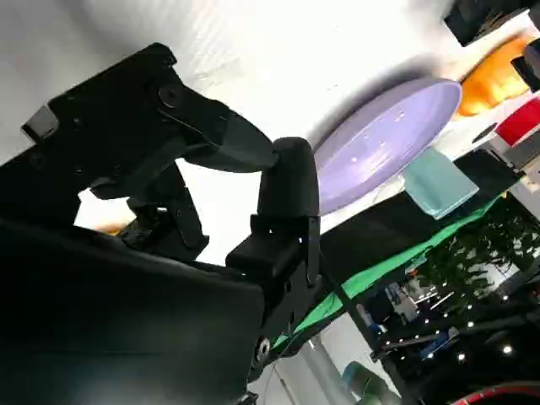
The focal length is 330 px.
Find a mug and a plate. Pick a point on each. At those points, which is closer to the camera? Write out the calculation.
Mug: at (438, 182), depth ≈ 49.2 cm
Plate: at (387, 139), depth ≈ 37.2 cm
Comparison: 37.2 < 49.2
Closer to the camera: plate
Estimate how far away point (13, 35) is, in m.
0.109
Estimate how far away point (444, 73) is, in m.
0.324
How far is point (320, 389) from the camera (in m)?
1.630
